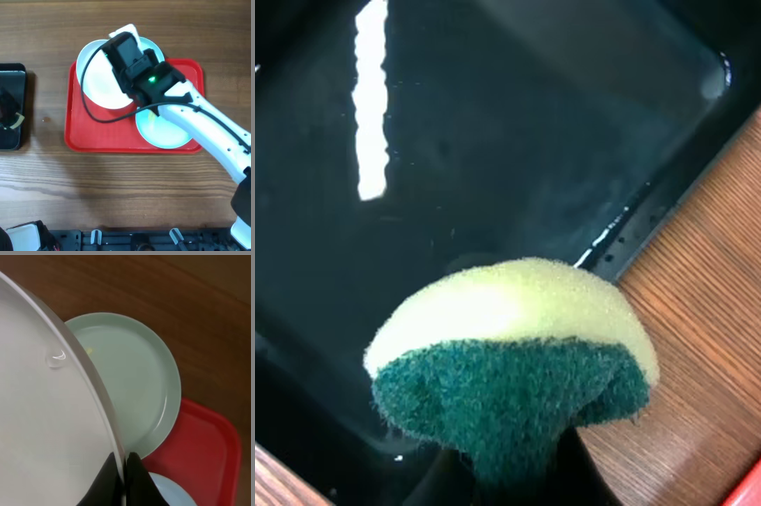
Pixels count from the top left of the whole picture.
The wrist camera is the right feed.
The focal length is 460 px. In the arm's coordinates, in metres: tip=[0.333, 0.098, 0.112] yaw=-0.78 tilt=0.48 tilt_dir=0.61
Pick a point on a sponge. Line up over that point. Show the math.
Sponge: at (510, 352)
Going straight down, the gripper lands at: (489, 329)
Offset right in the image ~ -0.003 m
Offset up in the image ~ 0.021 m (measured parallel to the ground, though from here the point appears below the landing spot)
Image right, in the arm's axes = (cos(yaw), sin(yaw)) = (cos(-0.78), sin(-0.78)) = (0.711, -0.703)
Image up, in the arm's axes = (-sin(yaw), cos(yaw)) = (0.703, 0.711)
Move = offset right * image right + offset up * image up = -0.003 * (0.711, -0.703) + 0.021 * (0.703, 0.711) = (0.013, 0.017) m
Goal = tip + move = (0.333, 0.098) + (0.013, 0.017) = (0.346, 0.115) m
Distance to move = sqrt(0.013**2 + 0.017**2) = 0.021 m
Lined up already (within 0.02 m)? 0.021 >= 0.02, so no
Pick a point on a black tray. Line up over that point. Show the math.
Black tray: at (489, 126)
Going straight down, the gripper lands at: (489, 329)
Offset right in the image ~ -0.002 m
Offset up in the image ~ 0.096 m
Image right, in the arm's axes = (cos(yaw), sin(yaw)) = (cos(-0.78), sin(-0.78)) = (0.711, -0.703)
Image up, in the arm's axes = (-sin(yaw), cos(yaw)) = (0.703, 0.711)
Move = offset right * image right + offset up * image up = -0.002 * (0.711, -0.703) + 0.096 * (0.703, 0.711) = (0.066, 0.070) m
Goal = tip + move = (0.333, 0.098) + (0.066, 0.070) = (0.399, 0.168) m
Distance to move = sqrt(0.066**2 + 0.070**2) = 0.096 m
Lined up already (within 0.02 m)? 0.096 >= 0.02, so no
